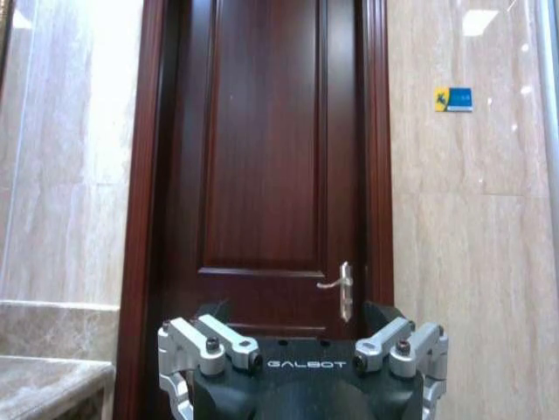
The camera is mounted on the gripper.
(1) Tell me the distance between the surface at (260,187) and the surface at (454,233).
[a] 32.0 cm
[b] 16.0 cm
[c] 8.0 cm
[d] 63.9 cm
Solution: [d] 63.9 cm
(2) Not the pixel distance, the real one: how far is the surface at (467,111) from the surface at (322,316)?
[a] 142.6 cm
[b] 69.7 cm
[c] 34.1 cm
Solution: [b] 69.7 cm
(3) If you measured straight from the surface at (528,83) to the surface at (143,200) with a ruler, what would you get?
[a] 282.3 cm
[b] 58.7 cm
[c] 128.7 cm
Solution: [c] 128.7 cm
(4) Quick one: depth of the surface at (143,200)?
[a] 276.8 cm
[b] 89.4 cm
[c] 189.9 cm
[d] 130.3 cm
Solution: [b] 89.4 cm
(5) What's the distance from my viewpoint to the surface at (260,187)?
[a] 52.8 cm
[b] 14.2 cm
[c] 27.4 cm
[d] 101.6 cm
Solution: [d] 101.6 cm
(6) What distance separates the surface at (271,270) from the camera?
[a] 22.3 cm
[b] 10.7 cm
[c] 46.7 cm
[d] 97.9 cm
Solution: [d] 97.9 cm
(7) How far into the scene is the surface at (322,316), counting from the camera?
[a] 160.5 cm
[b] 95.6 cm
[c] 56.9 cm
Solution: [b] 95.6 cm
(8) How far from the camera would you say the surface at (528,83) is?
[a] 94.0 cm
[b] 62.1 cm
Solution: [a] 94.0 cm
